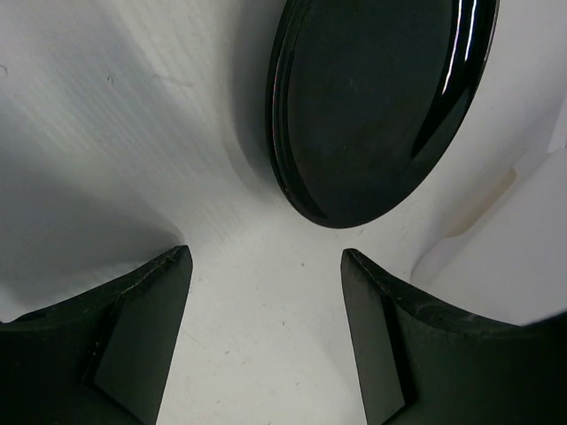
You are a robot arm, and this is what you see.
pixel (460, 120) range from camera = 207 millimeters.
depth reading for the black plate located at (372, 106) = 172 millimeters.
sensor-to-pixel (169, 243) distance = 145 millimeters.
